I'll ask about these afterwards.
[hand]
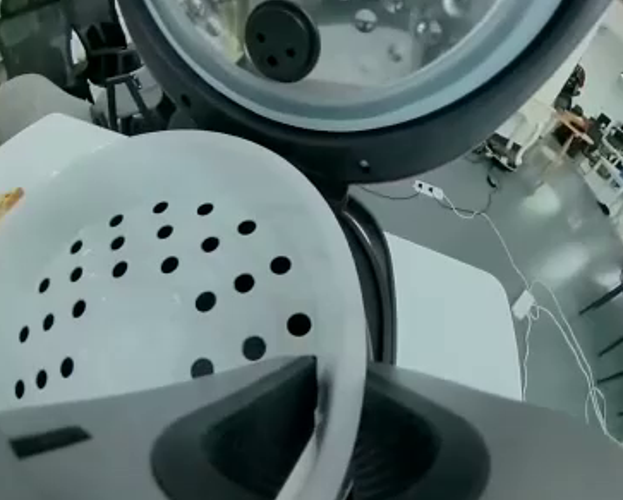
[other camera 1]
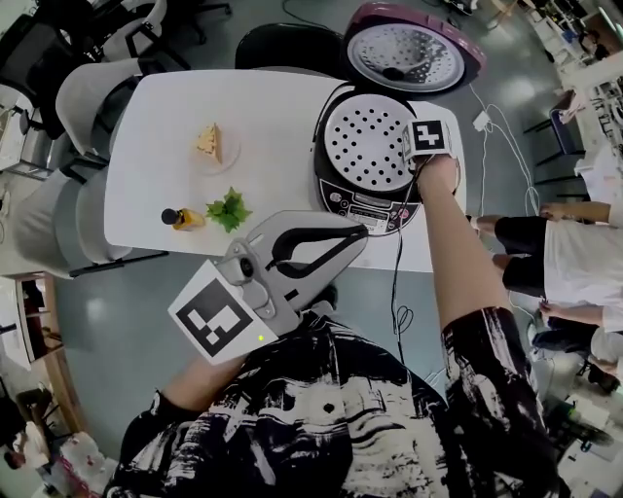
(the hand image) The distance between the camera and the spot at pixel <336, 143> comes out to 0.14 meters.
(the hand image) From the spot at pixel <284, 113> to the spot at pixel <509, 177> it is 2.94 meters.
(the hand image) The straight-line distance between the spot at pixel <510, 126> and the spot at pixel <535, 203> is 1.26 meters.
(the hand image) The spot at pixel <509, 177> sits 2.18 meters from the camera.
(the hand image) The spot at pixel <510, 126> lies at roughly 2.52 meters from the camera.
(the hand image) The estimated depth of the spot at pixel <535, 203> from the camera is 2.01 meters.
